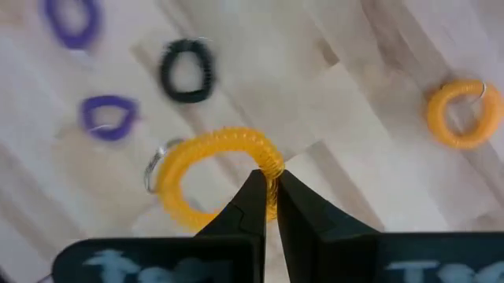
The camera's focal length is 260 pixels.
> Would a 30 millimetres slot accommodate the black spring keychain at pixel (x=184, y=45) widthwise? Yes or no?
No
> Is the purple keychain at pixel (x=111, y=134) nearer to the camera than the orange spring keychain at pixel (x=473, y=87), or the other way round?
The orange spring keychain
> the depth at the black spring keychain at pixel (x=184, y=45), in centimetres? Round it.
21 centimetres
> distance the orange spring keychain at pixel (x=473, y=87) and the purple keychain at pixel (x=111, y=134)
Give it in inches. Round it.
12 inches
